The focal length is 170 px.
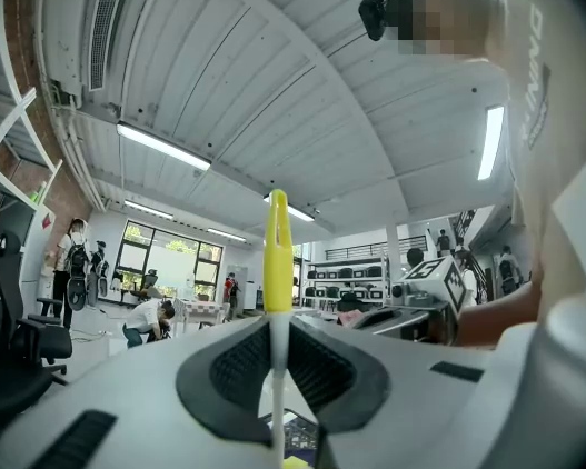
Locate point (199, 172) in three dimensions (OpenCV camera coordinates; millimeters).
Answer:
(-1566, -1056, 2490)

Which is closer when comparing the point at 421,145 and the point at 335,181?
the point at 421,145

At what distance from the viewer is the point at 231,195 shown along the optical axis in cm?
317.6

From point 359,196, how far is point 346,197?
250mm

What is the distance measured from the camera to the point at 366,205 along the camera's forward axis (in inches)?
130.72

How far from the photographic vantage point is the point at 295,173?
8.508ft

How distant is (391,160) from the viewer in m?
2.138

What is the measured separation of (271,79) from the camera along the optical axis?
122.6 cm

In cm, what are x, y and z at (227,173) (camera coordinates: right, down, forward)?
(-99.5, -93.6, 236.6)

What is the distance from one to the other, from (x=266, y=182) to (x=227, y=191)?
840 mm

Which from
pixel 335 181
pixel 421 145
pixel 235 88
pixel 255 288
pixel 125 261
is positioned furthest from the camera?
pixel 255 288

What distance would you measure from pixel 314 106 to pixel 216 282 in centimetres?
571.8

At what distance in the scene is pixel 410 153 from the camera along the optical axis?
1.961 m

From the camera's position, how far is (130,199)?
3085mm

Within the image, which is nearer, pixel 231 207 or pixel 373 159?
pixel 373 159

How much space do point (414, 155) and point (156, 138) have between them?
3.236m

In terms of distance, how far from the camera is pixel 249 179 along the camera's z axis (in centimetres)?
266.3

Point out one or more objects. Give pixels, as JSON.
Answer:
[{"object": "brush", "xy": [277, 249]}]
